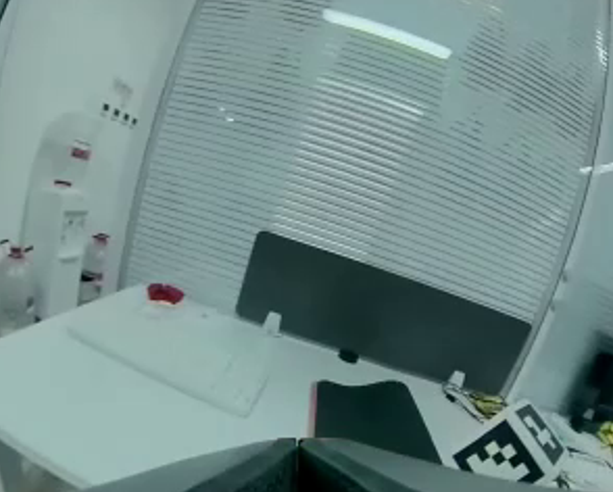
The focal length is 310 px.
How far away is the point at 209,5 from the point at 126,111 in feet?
5.35

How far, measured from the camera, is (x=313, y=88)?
0.78 m

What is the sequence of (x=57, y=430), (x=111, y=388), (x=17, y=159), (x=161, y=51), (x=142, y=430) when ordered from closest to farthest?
(x=57, y=430) → (x=142, y=430) → (x=111, y=388) → (x=161, y=51) → (x=17, y=159)

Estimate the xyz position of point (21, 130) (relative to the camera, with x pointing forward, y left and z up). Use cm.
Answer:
(120.9, 139.4, 62.6)

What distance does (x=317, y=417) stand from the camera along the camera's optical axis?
473 mm

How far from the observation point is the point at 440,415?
610 mm

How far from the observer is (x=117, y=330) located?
0.51 m

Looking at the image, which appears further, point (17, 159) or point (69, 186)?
point (69, 186)

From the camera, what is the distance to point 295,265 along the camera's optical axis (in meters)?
0.77

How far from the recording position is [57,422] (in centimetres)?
27.5

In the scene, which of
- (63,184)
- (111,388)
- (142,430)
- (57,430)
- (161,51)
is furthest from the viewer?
(63,184)

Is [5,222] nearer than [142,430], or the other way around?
[142,430]

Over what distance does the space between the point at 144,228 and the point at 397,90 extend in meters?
0.76

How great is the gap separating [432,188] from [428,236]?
12.4cm

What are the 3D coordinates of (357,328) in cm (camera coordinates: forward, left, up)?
(77.4, -13.1, -20.7)

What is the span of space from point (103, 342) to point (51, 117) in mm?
1633

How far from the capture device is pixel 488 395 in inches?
30.36

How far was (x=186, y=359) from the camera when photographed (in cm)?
49.9

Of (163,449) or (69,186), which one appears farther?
(69,186)

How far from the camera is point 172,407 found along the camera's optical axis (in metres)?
0.39

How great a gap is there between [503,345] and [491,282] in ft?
0.58

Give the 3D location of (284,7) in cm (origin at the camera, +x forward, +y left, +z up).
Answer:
(76.4, 5.1, 65.1)

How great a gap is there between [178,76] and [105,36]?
1.35 metres
